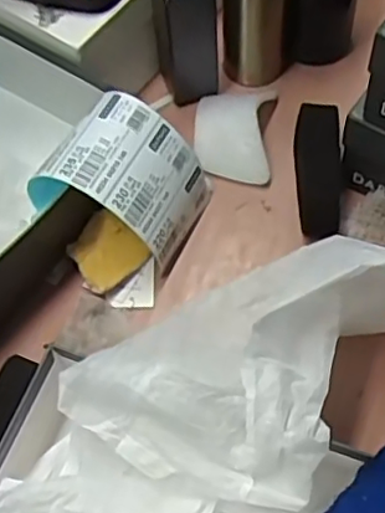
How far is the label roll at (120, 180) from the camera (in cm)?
62.3
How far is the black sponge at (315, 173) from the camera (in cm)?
67.4
